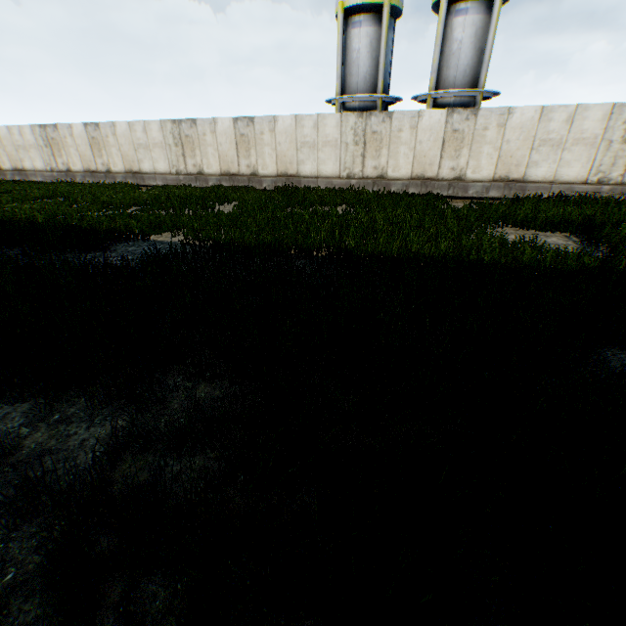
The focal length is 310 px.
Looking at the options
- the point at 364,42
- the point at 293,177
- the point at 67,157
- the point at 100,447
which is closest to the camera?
the point at 100,447

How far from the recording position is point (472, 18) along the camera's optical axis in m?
16.9

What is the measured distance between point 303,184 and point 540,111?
11030mm

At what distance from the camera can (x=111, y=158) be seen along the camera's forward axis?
2078cm

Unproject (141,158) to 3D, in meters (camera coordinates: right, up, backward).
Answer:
(-11.01, 9.88, -20.08)

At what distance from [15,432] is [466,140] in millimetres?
17524

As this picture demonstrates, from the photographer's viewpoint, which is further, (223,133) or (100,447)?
(223,133)

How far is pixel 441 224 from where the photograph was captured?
8.84 meters

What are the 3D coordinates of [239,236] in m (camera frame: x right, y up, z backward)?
(-1.94, 2.01, -8.21)

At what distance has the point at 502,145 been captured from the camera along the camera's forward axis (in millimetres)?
13992

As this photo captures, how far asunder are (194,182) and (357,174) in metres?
10.3

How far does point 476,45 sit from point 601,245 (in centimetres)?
1633

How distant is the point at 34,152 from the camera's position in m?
22.6

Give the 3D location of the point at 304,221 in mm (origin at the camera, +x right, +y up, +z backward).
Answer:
(-241, 2655, -9086)

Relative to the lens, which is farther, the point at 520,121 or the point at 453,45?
the point at 453,45

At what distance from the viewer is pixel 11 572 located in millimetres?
1902

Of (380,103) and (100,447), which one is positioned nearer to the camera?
(100,447)

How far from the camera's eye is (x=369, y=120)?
49.9ft

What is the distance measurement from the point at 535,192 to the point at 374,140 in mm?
7859

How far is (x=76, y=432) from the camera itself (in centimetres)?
284

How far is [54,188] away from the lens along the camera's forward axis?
15.9 m

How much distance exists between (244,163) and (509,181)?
13.8 m

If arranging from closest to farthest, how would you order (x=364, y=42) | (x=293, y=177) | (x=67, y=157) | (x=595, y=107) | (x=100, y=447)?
(x=100, y=447)
(x=595, y=107)
(x=293, y=177)
(x=364, y=42)
(x=67, y=157)
